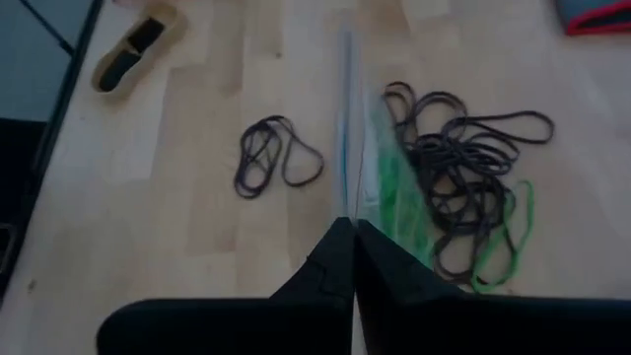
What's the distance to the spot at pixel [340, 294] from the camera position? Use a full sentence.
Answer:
The photo places the spot at pixel [340, 294] at a depth of 60 mm.
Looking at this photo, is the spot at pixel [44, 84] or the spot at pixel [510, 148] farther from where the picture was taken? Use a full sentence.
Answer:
Between the spot at pixel [44, 84] and the spot at pixel [510, 148], the object deeper in the scene is the spot at pixel [44, 84].
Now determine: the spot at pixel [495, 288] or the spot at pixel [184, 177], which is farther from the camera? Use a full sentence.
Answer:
Of the spot at pixel [495, 288] and the spot at pixel [184, 177], the more remote from the camera is the spot at pixel [184, 177].
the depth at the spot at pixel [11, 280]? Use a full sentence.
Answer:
Seen from the camera, the spot at pixel [11, 280] lies at a depth of 271 mm.
